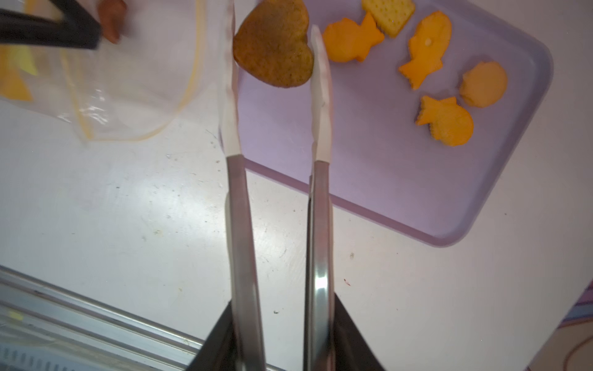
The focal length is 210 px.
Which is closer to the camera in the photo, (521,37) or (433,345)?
(521,37)

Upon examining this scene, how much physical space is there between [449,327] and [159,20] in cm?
50.1

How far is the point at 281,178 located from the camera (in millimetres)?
240

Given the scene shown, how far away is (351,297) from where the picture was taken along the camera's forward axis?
0.908 feet

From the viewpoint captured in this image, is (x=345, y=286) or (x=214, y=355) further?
(x=345, y=286)

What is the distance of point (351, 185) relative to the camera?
247 millimetres

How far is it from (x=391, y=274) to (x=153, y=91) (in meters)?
0.350

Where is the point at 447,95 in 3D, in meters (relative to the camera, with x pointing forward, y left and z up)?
(0.232, -0.179, 0.093)

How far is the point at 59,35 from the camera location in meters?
0.119

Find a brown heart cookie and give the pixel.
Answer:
(275, 44)

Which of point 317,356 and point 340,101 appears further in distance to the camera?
point 340,101

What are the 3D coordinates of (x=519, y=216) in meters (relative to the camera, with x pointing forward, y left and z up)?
(0.263, -0.294, -0.038)

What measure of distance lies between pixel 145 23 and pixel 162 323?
330 mm

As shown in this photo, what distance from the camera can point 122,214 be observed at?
24.6cm

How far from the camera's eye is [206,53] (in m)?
0.216

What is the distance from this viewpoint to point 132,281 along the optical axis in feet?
0.859

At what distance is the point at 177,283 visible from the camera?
0.264 m

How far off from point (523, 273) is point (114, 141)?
1.762 feet
